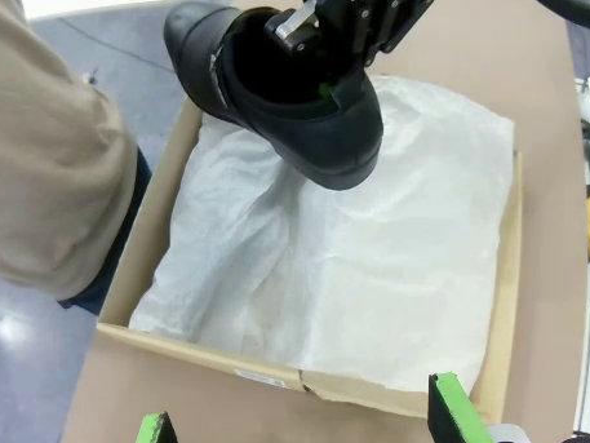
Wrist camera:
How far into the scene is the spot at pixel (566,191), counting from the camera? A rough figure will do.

55 cm

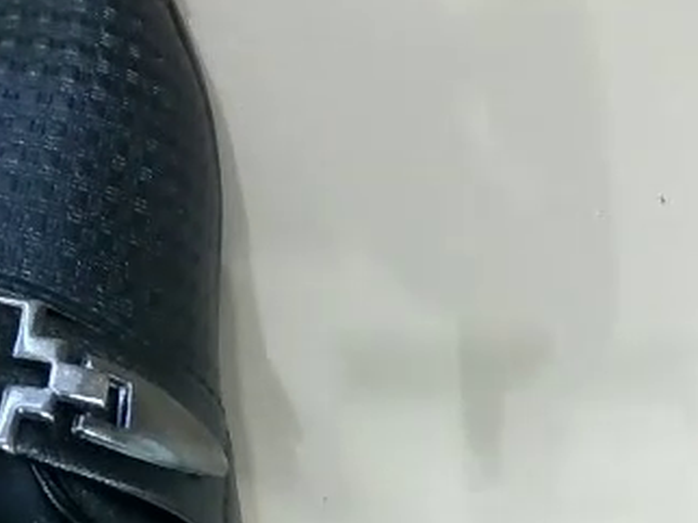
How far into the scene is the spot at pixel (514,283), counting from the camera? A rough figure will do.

16 cm

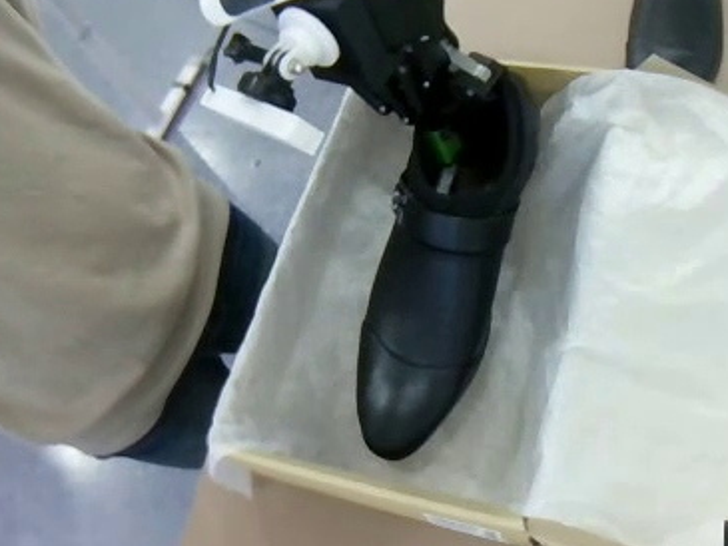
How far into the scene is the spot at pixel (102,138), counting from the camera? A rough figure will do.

56 cm

